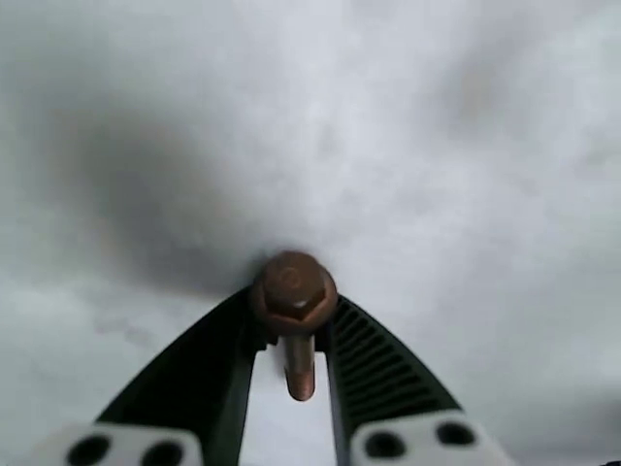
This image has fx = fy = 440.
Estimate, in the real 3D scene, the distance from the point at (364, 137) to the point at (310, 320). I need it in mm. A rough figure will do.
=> 47 millimeters.
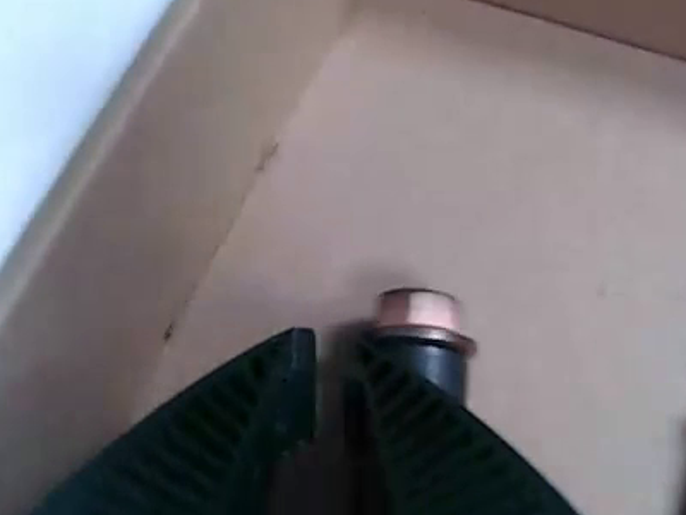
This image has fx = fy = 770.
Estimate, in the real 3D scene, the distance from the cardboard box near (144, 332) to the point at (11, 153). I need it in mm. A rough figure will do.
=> 57 millimeters.
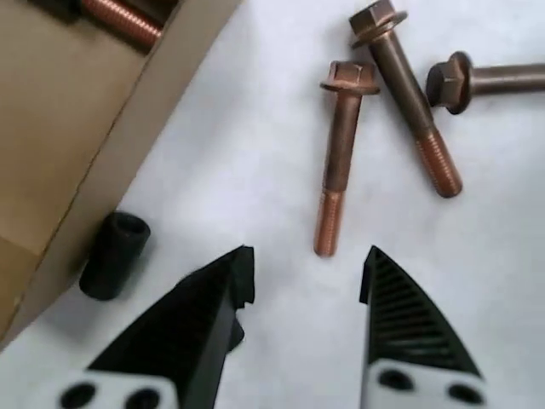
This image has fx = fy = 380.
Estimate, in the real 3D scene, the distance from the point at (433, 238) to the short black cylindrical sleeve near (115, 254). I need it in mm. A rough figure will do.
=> 131 millimeters.
